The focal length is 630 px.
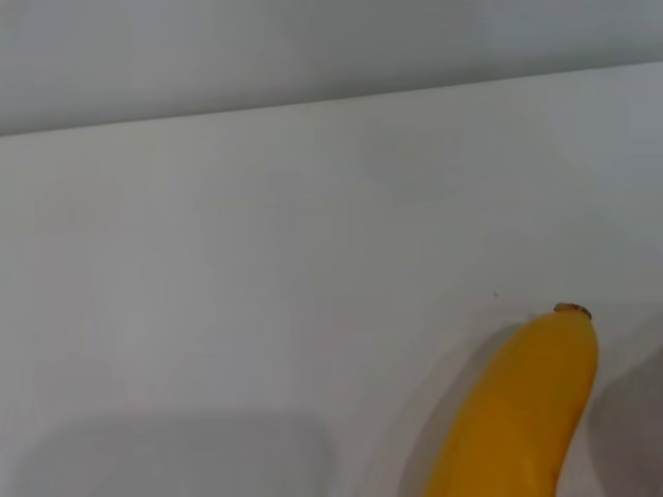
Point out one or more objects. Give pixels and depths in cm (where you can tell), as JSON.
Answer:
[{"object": "banana", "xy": [523, 409], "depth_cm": 22.6}, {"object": "table", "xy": [260, 260]}]

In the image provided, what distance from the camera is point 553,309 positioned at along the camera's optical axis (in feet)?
0.984

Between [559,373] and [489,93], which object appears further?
[489,93]

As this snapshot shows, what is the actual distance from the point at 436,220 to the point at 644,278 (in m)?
0.106

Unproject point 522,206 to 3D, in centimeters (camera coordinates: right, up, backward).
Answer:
(10.6, 2.4, -33.8)

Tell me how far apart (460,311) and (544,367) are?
6.0cm

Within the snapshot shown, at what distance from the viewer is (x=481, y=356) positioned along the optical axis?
0.280m

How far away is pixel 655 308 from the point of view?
0.307 m

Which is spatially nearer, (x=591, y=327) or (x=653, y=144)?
(x=591, y=327)

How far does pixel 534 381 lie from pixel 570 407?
0.051 feet

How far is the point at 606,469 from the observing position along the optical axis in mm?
253

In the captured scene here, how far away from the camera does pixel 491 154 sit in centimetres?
36.0

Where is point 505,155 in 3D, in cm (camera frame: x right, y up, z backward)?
(10.3, 5.4, -36.1)

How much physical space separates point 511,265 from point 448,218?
4.0 cm

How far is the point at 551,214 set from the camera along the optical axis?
0.337 m

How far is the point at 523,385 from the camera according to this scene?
233 mm

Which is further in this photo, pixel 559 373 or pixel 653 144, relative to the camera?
pixel 653 144

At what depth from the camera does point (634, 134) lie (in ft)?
1.261
